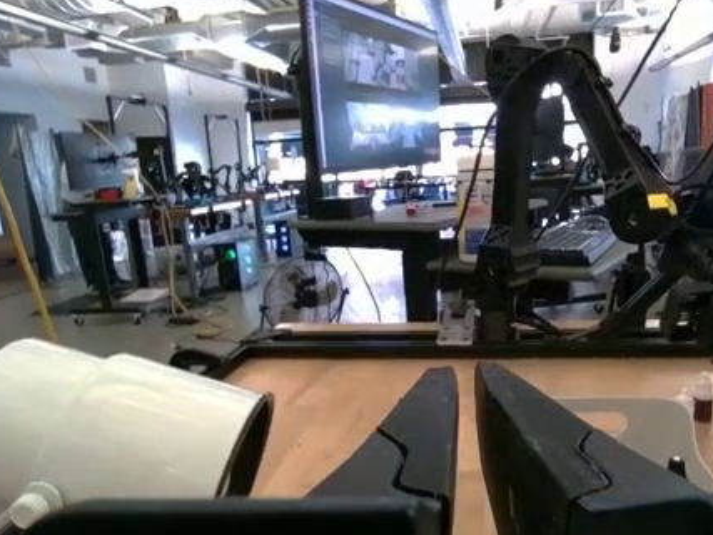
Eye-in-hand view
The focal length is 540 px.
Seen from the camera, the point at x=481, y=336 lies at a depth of 76.7 cm.
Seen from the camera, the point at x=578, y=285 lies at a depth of 96.7 cm.
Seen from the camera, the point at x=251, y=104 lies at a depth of 517.9 cm.
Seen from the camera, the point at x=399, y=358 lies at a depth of 78.4 cm.
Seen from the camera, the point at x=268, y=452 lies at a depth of 55.3 cm.
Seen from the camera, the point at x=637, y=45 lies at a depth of 462.8 cm.
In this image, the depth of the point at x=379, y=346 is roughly 79.4 cm.
